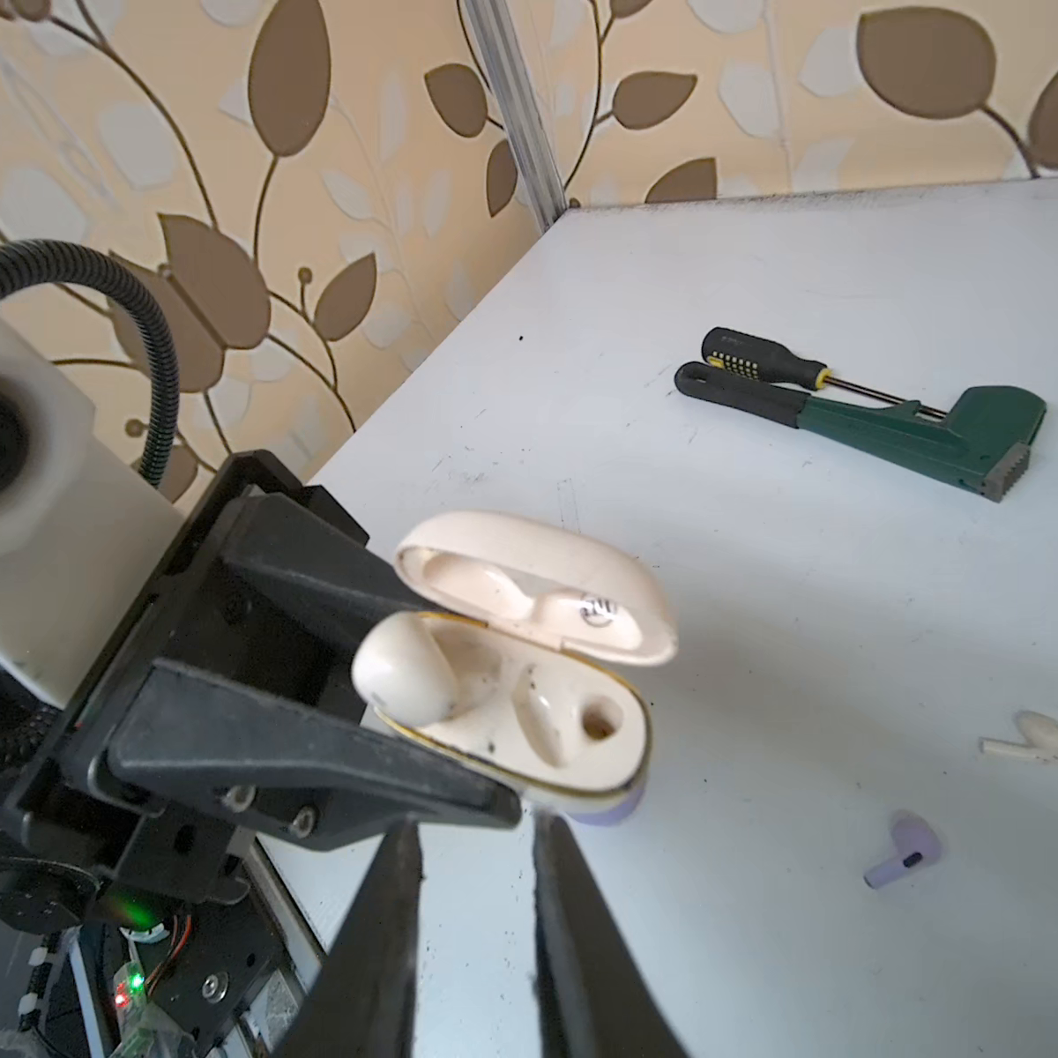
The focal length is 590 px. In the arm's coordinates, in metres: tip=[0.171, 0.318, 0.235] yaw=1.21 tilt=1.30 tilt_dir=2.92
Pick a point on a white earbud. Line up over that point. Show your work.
White earbud: pixel (1041, 738)
Spot straight below the gripper: (710, 1048)
Error right in the image ≈ 0.161 m
Error up in the image ≈ 0.088 m
Image right, in the arm's axes = (cos(yaw), sin(yaw)) = (cos(1.21), sin(1.21)) = (0.353, 0.936)
Image up, in the arm's axes = (-sin(yaw), cos(yaw)) = (-0.936, 0.353)
Move = error right × image right + error up × image up = 0.161 × (0.353, 0.936) + 0.088 × (-0.936, 0.353) = (-0.026, 0.182) m
Target = tip + move = (0.171, 0.318) + (-0.026, 0.182) = (0.145, 0.500) m
Distance to move = √((-0.026)² + 0.182²) = 0.184 m
Lined up already (within 0.02 m)? 0.184 ≥ 0.02, so no
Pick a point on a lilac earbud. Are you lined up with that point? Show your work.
Lilac earbud: pixel (909, 845)
Spot straight below the gripper: (710, 1048)
Error right in the image ≈ 0.097 m
Error up in the image ≈ 0.057 m
Image right, in the arm's axes = (cos(yaw), sin(yaw)) = (cos(1.21), sin(1.21)) = (0.353, 0.936)
Image up, in the arm's axes = (-sin(yaw), cos(yaw)) = (-0.936, 0.353)
Move = error right × image right + error up × image up = 0.097 × (0.353, 0.936) + 0.057 × (-0.936, 0.353) = (-0.019, 0.111) m
Target = tip + move = (0.171, 0.318) + (-0.019, 0.111) = (0.152, 0.429) m
Distance to move = √((-0.019)² + 0.111²) = 0.113 m
Lined up (within 0.02 m)? 0.113 ≥ 0.02, so no
